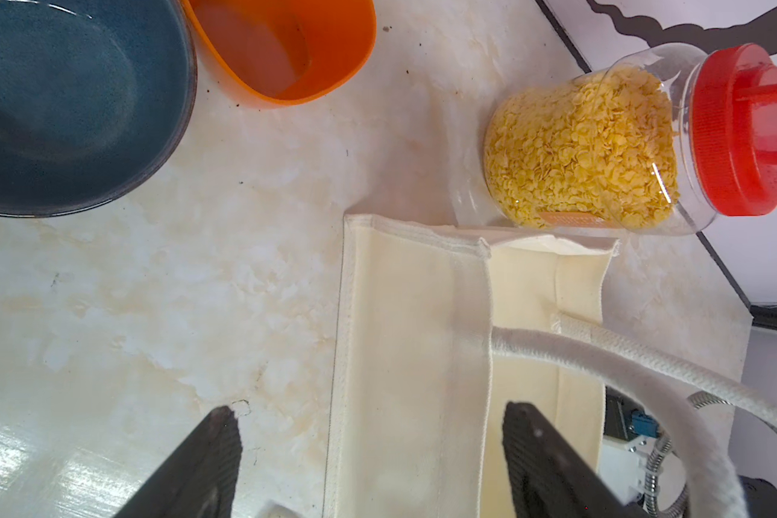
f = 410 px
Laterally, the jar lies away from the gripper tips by 209 millimeters to the right.
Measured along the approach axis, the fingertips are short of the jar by 213 millimeters.
